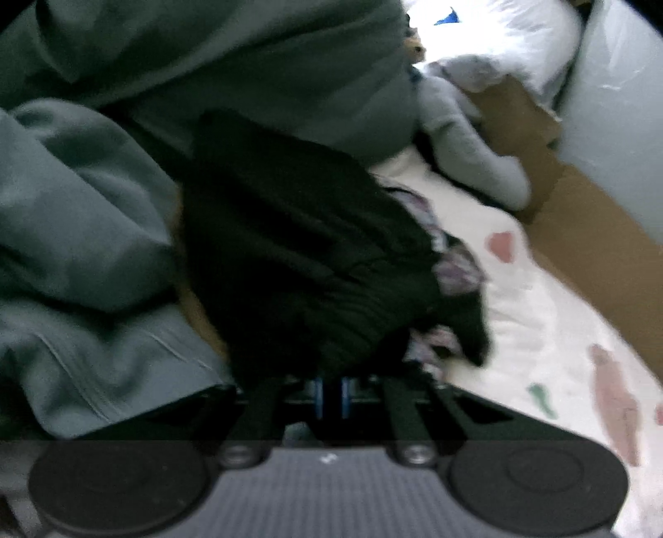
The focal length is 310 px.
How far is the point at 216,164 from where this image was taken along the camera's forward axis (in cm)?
22.3

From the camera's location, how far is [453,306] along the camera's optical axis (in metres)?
0.300

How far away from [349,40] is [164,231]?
0.355 metres

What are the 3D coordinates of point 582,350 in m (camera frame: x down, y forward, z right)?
(0.108, 0.387, 0.440)

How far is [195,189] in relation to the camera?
0.219 m

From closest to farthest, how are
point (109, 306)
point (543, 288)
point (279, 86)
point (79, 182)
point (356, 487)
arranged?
1. point (356, 487)
2. point (79, 182)
3. point (109, 306)
4. point (279, 86)
5. point (543, 288)

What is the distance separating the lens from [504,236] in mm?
468

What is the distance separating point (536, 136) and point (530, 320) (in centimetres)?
44.1

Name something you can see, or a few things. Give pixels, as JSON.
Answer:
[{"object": "black garment", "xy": [298, 256]}]

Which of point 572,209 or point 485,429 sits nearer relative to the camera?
point 485,429

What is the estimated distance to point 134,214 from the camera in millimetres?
193

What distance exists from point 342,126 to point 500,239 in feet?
1.052

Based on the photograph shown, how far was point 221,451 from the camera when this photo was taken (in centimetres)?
5.6

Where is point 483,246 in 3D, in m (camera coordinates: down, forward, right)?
(-0.067, 0.441, 0.245)

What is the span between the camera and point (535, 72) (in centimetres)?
40.4

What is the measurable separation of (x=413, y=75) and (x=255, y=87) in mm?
372

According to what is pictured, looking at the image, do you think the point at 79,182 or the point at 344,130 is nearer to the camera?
the point at 79,182

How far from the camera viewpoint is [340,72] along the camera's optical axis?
0.344 metres
